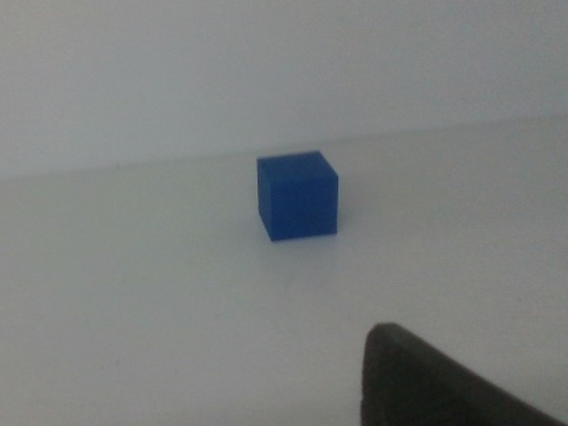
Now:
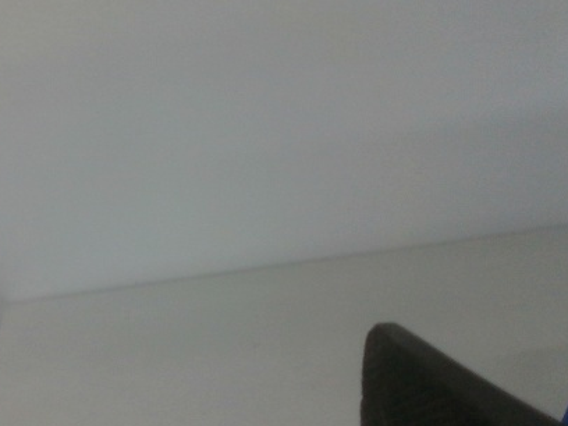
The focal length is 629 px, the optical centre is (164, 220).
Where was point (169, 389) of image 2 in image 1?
[130, 244]
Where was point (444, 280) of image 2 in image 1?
[472, 152]
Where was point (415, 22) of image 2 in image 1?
out of view
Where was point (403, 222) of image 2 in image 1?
[420, 91]
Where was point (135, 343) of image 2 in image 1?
[95, 211]
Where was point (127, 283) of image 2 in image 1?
[93, 163]
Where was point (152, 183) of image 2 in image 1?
[125, 16]
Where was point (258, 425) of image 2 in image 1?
[239, 270]
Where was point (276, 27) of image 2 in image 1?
out of view
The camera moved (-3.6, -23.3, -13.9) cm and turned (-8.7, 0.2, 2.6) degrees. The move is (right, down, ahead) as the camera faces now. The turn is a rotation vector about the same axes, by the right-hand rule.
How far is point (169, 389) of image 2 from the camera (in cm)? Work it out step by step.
Same point in image 1: (130, 244)
Lens distortion: small
Corrected for the turn = (130, 244) rotated by (8.7, -0.2, -2.6) degrees = (127, 150)
Shift in y = 150 - 389 = -239 px
Pixels from centre = 150 - 220 = -70 px
Depth = (focal length * move down - pixels from centre * move ahead) / shift = (629 * (-23.3) - (-70) * (-13.9)) / (-239) = (-14655.7 - 973) / (-239) = -15628.7 / (-239) = 65.4 cm
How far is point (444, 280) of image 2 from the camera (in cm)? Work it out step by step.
Same point in image 1: (472, 152)
Lens distortion: small
Corrected for the turn = (472, 152) rotated by (8.7, -0.2, -2.6) degrees = (473, 39)
Shift in y = 39 - 280 = -241 px
Pixels from centre = 39 - 220 = -181 px
Depth = (focal length * move down - pixels from centre * move ahead) / shift = (629 * (-23.3) - (-181) * (-13.9)) / (-241) = (-14655.7 - 2515.9) / (-241) = -17171.6 / (-241) = 71.3 cm
